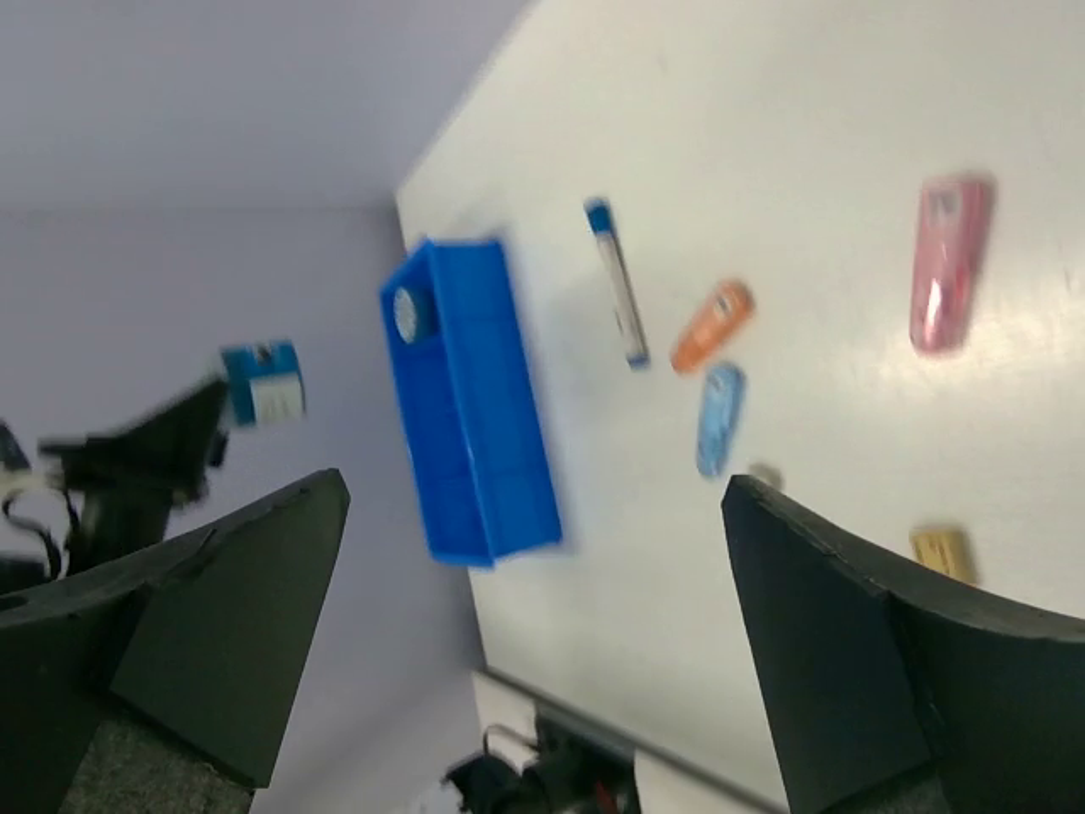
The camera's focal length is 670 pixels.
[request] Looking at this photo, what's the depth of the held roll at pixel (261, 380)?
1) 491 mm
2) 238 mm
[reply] 1
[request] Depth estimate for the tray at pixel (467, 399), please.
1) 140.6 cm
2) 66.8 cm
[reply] 2
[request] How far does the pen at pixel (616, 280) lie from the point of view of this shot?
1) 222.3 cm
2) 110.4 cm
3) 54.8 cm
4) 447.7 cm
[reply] 3
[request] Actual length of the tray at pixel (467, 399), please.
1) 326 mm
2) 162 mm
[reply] 1
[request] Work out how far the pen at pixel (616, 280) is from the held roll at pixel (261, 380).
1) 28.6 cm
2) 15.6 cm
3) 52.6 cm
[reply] 1
